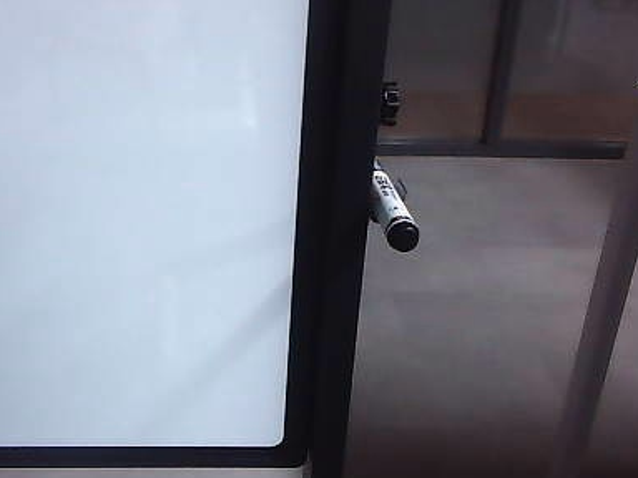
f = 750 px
1. What's the distance to the marker pen at (392, 211) from the camera position? Reply in plain English.
0.39 m.
2. What is the distance between the camera and the pale leg at (600, 322)? Reply in plain English.
Its depth is about 1.26 m.
3. Compute the depth of the spot at (142, 93) in camera coordinates. Reply in plain English.
Around 0.37 m.
4. Can you tell if the spot at (449, 424) is closer to the camera than the spot at (484, 126)? Write 1 for yes and 0 for no.
1
5. Is the spot at (618, 213) further away from the camera than the spot at (510, 60)? Write 1 for yes and 0 for no.
0
